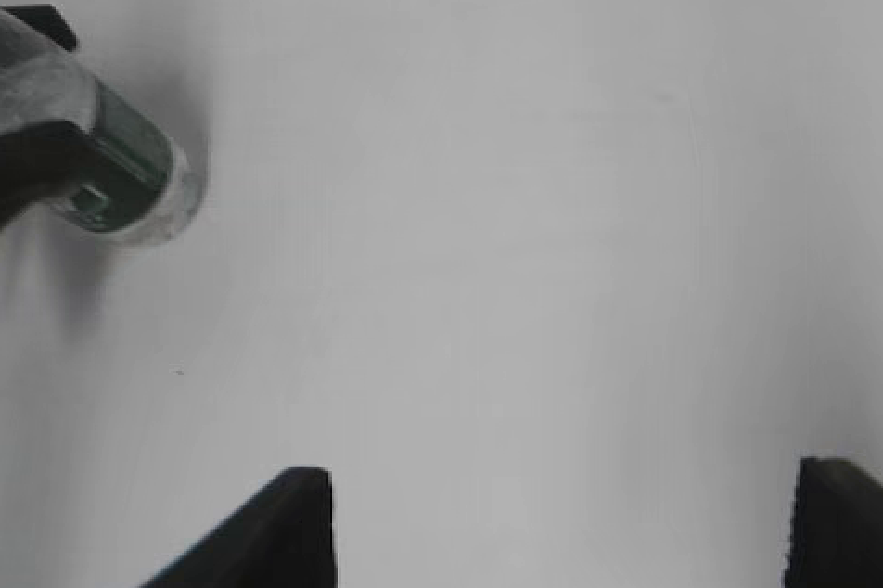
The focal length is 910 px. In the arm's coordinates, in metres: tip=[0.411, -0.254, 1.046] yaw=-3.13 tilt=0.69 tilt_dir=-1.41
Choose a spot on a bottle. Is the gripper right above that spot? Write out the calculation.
Bottle: pixel (32, 82)
Spot straight below the gripper: (631, 559)
Offset right in the picture: about -0.218 m
Offset up in the picture: about 0.177 m
Picture right, in the arm's axes = (cos(yaw), sin(yaw)) = (cos(-3.13), sin(-3.13)) = (-1.000, -0.012)
Picture up, in the arm's axes = (-sin(yaw), cos(yaw)) = (0.012, -1.000)
Move = offset right * picture right + offset up * picture up = -0.218 * (-1.000, -0.012) + 0.177 * (0.012, -1.000) = (0.220, -0.174) m
Target = tip + move = (0.411, -0.254) + (0.220, -0.174) = (0.631, -0.428) m
Distance to move = sqrt(0.220^2 + (-0.174)^2) = 0.280 m
Lined up (within 0.02 m)? 0.280 >= 0.02, so no
